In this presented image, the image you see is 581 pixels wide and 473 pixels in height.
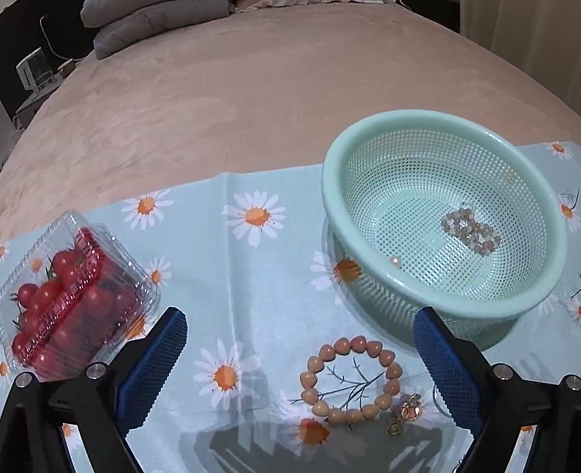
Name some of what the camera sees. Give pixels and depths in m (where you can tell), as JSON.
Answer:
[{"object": "peach heart-bead bracelet", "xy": [349, 379]}, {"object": "mint-green perforated plastic basket", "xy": [399, 128], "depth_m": 0.252}, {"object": "daisy-print cloth", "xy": [214, 262], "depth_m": 0.248}]

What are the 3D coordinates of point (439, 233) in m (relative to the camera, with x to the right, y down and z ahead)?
(0.140, -0.002, 0.252)

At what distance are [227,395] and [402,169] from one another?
26.7 centimetres

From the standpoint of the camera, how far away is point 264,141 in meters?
0.343

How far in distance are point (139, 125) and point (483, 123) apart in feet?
1.789

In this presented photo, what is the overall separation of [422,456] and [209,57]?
75.7cm

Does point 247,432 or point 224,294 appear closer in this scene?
point 247,432

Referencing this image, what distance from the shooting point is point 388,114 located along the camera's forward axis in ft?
0.807

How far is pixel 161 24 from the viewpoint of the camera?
33.74 inches

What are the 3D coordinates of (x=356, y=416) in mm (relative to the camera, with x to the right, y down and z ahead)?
(45, 127, 175)

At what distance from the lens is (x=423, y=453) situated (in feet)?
0.495

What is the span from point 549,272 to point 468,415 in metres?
0.148

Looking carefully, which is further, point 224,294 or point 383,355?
point 224,294

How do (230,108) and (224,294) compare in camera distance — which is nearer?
(224,294)

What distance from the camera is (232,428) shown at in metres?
0.174

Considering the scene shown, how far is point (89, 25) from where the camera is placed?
754 mm

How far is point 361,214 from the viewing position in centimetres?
26.9

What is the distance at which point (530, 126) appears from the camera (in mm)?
352
